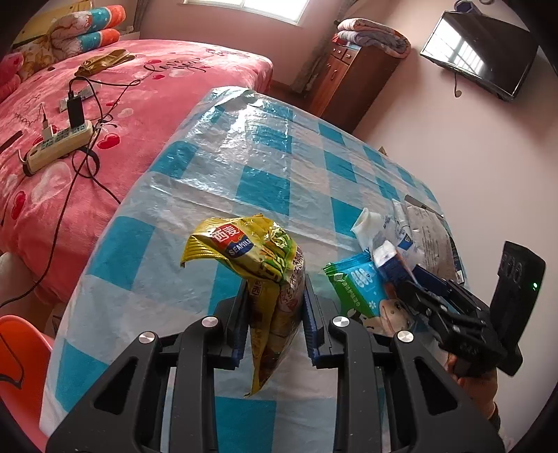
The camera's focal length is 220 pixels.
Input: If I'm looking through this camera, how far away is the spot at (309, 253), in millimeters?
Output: 199 mm.
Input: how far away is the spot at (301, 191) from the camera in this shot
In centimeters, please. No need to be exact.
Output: 25 cm.
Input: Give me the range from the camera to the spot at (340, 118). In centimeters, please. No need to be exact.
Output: 148 cm.
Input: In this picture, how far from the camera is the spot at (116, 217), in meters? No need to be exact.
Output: 0.14 m.
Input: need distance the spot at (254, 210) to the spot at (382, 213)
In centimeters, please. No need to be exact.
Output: 21 cm.
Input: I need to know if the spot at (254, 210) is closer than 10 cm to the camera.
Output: No.
